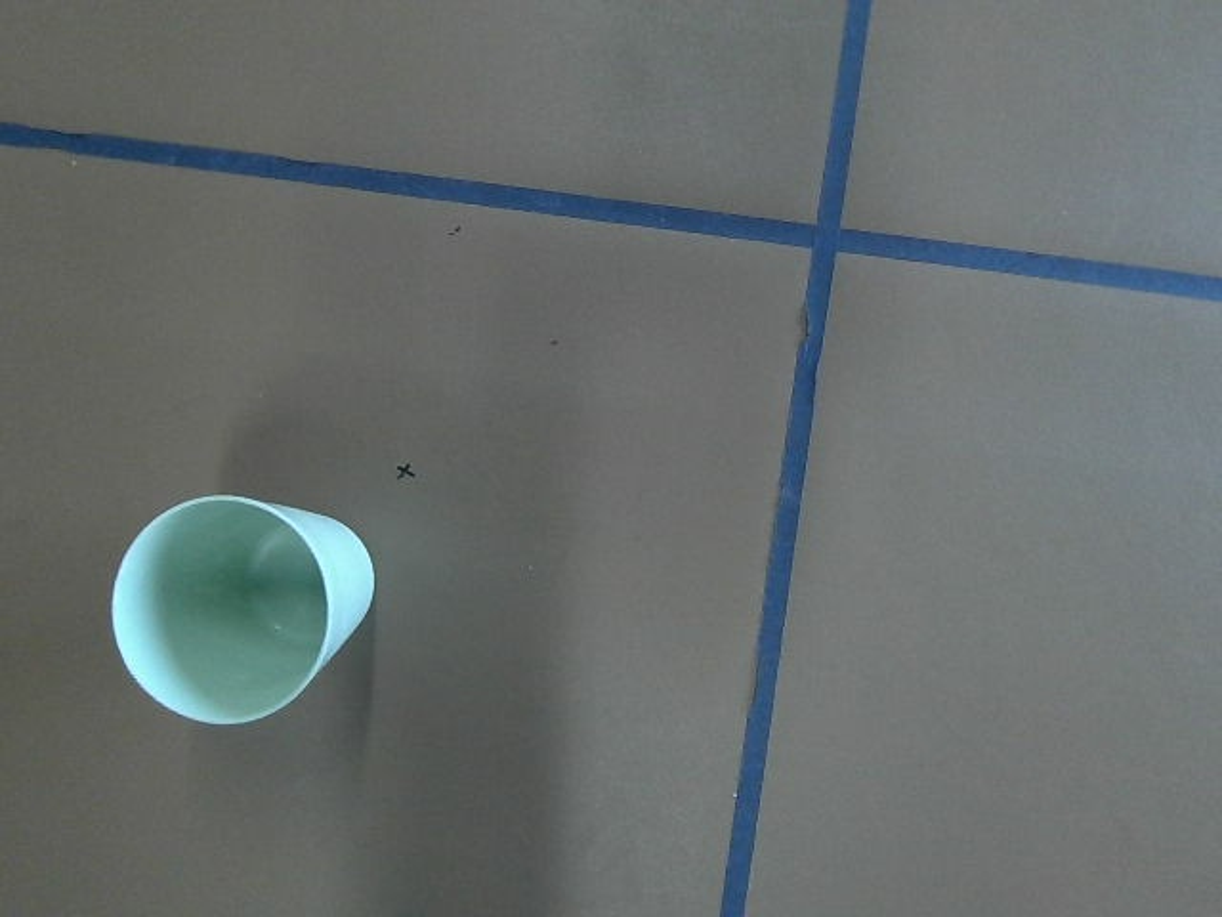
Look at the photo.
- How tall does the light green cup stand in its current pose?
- I'd say 79 mm.
